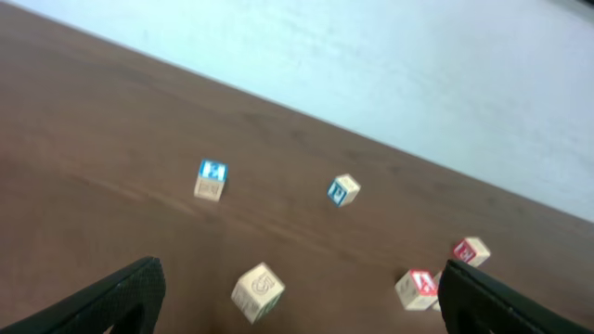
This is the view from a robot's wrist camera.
Tell me if the stray block at pixel x=415, y=287 is wider than 2.6cm. Answer in JSON.
Answer: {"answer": true}
For this image, determine the depth of the stray block at pixel x=415, y=287. Answer in centimetres. Answer in JSON.
Answer: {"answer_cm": 32.1}
